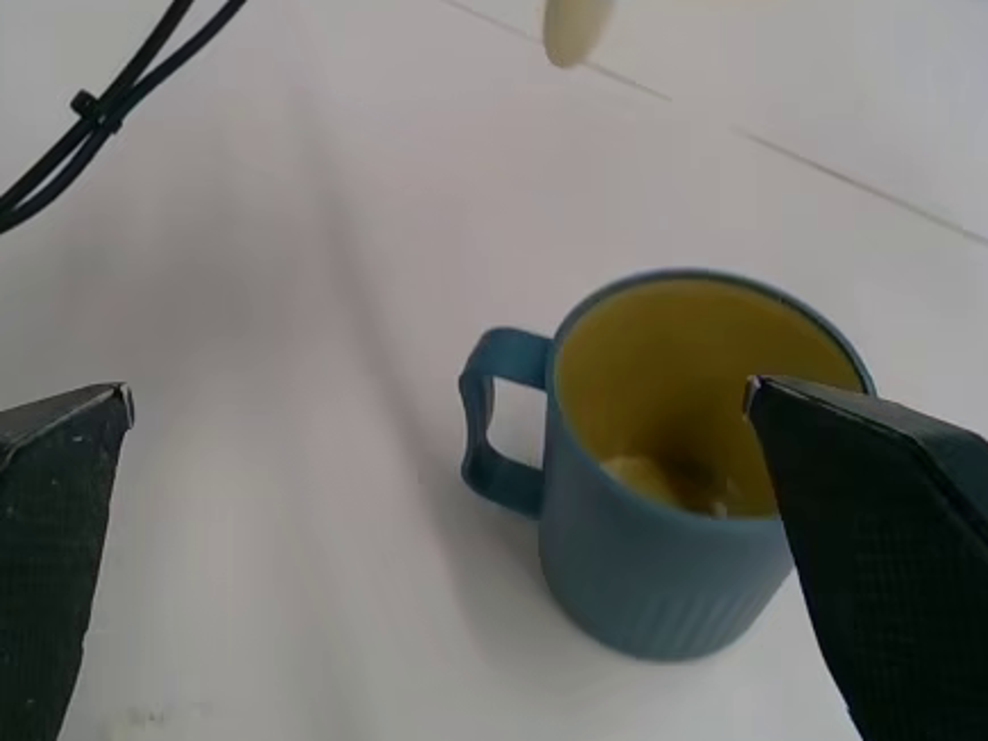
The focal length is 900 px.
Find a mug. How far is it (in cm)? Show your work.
Pixel: (677, 451)
Edge pixels: (562, 608), (721, 271)
Size in pixels = sqrt((721 - 562)^2 + (608 - 271)^2) = 373 px
Actual size ≈ 10.5 cm
Depth = focal length * actual size / size in pixels = 900 * 10.5 / 373 = 25.3 cm
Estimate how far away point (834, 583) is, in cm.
8.5
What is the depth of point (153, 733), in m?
0.25
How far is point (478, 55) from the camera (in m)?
0.48
